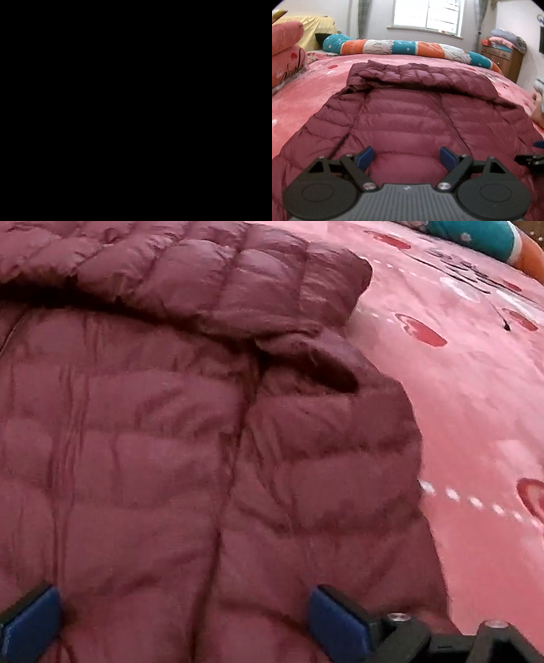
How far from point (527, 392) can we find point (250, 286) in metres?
0.28

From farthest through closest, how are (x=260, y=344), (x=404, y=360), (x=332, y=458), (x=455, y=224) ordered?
1. (x=455, y=224)
2. (x=404, y=360)
3. (x=260, y=344)
4. (x=332, y=458)

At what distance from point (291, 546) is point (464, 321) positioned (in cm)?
41.9

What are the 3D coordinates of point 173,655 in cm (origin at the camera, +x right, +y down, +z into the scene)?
(-3.0, 6.8, 13.2)

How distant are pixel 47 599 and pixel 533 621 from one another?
21.8 centimetres

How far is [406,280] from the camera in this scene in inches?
21.19

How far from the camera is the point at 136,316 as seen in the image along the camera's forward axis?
29.8 centimetres

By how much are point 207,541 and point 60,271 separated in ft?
0.78

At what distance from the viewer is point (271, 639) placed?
0.463 feet

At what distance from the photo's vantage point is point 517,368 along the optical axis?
425 mm

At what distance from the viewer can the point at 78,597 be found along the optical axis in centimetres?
14.3

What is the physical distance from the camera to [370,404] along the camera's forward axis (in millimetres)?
218

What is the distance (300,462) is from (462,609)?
0.10 m

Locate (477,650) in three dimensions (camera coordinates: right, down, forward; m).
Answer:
(0.042, 0.038, 0.075)

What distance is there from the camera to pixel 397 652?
0.08 meters

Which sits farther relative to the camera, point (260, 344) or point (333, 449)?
point (260, 344)

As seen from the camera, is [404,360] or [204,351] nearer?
[204,351]

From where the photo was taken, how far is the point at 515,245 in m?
0.93

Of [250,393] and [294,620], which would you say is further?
[250,393]

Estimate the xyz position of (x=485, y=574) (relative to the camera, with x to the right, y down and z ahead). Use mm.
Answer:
(112, 63, 208)

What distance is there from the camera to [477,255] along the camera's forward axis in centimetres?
89.0

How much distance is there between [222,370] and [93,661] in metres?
0.18

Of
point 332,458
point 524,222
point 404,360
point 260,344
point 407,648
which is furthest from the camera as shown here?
point 524,222
